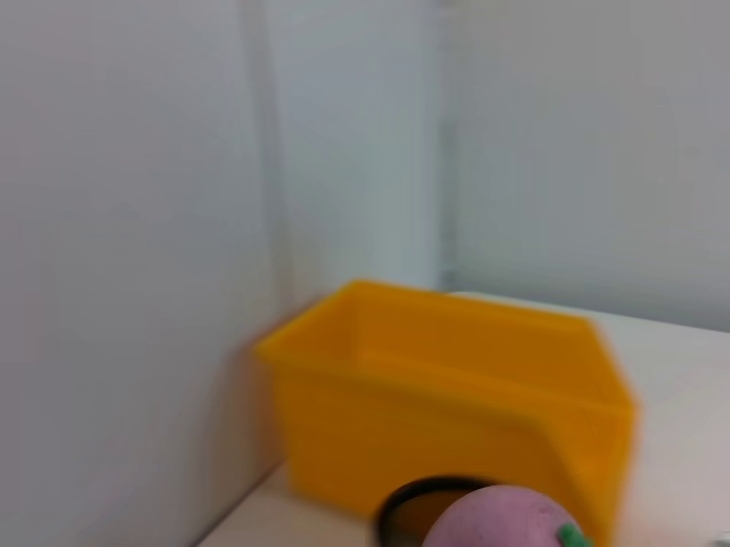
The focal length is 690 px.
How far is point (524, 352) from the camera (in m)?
0.490
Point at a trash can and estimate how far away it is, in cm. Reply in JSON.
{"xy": [456, 399], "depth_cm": 37.7}
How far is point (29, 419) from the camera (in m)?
0.322
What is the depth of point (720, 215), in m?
0.728
